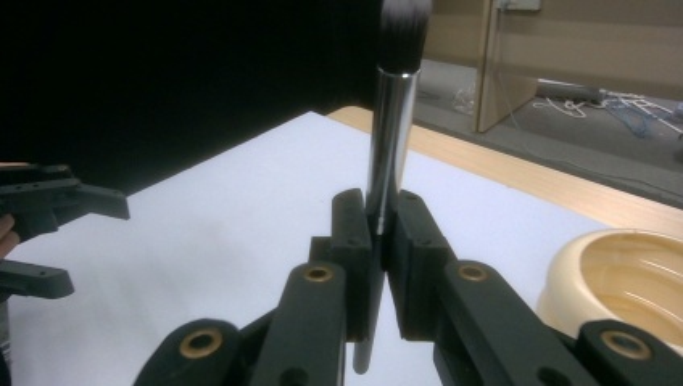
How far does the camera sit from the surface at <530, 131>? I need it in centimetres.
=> Around 183.4 cm.
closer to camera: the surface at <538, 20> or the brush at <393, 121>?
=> The brush at <393, 121> is closer to the camera.
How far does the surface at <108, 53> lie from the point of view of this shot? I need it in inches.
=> It's roughly 34.6 in from the lens.
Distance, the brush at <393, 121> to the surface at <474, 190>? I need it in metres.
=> It comes to 0.383 m.
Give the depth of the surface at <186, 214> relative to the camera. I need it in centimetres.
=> Somewhere near 45.9 cm.
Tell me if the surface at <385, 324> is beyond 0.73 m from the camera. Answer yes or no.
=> no
